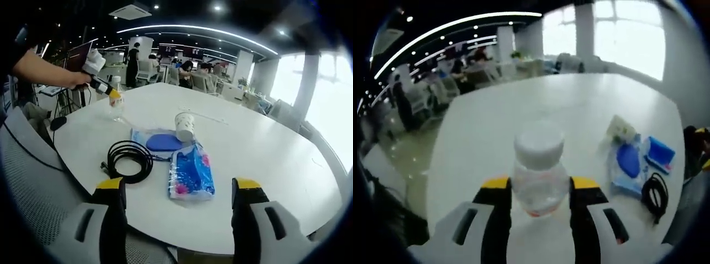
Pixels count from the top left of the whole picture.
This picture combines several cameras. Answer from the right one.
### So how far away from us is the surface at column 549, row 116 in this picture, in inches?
Close to 16.6 inches.

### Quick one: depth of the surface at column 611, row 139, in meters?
Its depth is about 0.308 meters.

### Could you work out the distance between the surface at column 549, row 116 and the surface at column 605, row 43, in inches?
About 110.5 inches.

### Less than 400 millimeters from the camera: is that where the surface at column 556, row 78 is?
nope

